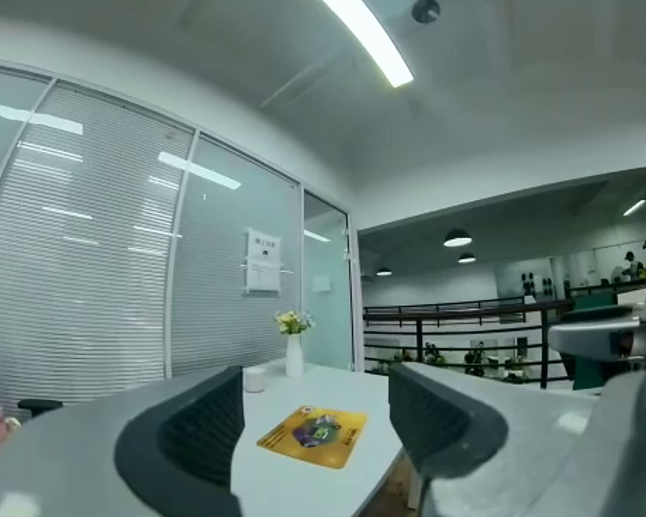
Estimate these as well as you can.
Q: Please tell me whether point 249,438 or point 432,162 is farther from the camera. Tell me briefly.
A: Point 432,162, it's more distant.
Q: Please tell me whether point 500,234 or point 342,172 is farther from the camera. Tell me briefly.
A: Point 500,234, it's more distant.
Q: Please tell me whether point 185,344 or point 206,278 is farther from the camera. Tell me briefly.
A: Point 206,278, it's more distant.
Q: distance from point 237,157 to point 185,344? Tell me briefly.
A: Around 139 centimetres.
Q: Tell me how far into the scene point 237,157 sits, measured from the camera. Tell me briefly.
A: It's roughly 151 centimetres from the lens.
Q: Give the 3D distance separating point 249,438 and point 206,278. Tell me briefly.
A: roughly 100 centimetres
